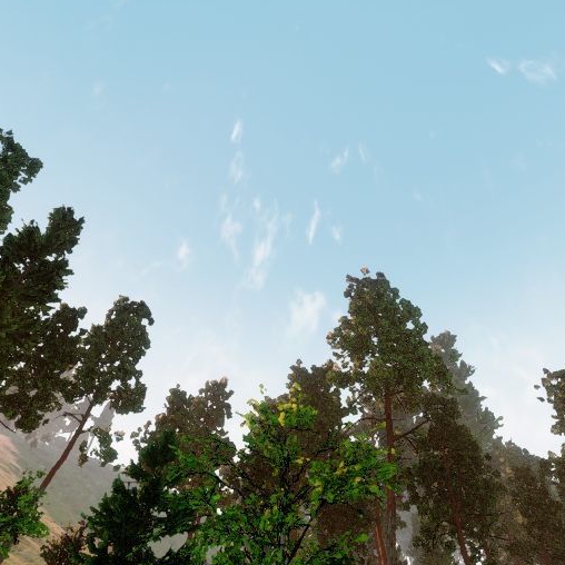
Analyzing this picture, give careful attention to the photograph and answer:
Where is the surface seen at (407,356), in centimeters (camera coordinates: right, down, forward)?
(1842, 1106, 5018)

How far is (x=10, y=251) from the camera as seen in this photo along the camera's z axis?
1427 inches

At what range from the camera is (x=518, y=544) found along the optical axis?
43271 millimetres

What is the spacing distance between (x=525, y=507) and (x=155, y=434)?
5074cm

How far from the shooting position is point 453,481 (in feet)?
129

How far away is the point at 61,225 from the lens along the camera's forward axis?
40.5 metres

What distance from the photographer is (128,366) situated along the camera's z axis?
41004 mm

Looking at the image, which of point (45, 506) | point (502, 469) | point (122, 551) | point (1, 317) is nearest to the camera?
point (122, 551)

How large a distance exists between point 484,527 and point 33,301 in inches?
2151

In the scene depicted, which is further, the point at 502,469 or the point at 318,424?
the point at 502,469

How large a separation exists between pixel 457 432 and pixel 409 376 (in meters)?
9.30

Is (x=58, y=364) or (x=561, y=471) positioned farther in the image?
(x=561, y=471)

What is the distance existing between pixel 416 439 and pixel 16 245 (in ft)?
173

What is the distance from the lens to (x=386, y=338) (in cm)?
5041

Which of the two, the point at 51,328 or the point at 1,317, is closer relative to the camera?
the point at 1,317

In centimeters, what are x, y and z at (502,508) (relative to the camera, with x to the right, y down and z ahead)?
(4165, 4304, 6159)

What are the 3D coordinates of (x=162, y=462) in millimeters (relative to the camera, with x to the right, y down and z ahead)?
(-8046, 12352, 23900)

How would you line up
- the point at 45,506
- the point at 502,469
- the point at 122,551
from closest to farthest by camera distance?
the point at 122,551 < the point at 502,469 < the point at 45,506

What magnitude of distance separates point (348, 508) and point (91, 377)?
3867 cm

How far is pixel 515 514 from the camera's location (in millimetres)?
59007

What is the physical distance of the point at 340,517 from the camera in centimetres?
5017

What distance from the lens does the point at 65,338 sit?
3892cm

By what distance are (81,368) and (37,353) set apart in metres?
7.02
